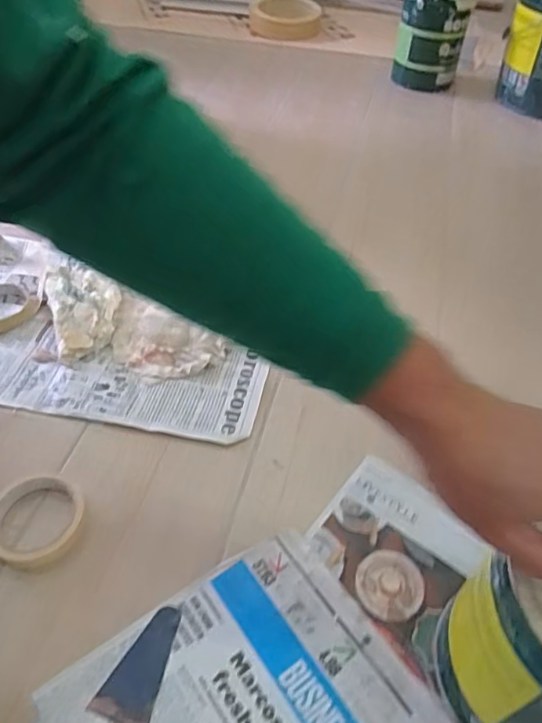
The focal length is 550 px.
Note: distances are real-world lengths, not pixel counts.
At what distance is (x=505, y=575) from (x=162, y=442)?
402 millimetres

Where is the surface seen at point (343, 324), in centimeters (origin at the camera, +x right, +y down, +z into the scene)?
(3.9, -2.0, 29.1)

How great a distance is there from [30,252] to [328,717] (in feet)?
2.459

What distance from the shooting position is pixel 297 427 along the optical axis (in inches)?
28.64

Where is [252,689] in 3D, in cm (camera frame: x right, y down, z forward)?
(-1.5, 27.7, 47.0)

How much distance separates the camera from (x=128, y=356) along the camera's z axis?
72.3 cm

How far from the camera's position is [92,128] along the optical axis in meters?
0.244

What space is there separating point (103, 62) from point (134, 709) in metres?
0.476

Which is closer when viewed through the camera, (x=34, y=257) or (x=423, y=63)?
(x=34, y=257)

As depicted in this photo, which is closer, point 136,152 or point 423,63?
point 136,152

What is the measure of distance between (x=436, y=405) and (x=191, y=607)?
34.6cm

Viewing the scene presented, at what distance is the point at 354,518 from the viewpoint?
0.584 metres

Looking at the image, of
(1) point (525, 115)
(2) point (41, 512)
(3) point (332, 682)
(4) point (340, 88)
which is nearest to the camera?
(3) point (332, 682)

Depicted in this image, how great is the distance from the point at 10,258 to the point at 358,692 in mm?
765

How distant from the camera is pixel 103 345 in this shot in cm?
73.1

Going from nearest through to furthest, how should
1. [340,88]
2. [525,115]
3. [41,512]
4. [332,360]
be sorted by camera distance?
[332,360], [41,512], [525,115], [340,88]

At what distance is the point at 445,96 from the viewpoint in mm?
1381

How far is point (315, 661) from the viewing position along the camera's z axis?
1.598ft

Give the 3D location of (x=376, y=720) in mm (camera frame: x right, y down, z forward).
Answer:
(88, 297, 459)

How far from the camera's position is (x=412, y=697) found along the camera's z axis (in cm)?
47.1

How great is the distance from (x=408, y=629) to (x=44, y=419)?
1.510ft

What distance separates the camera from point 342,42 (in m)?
1.586

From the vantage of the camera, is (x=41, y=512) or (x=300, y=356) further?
(x=41, y=512)
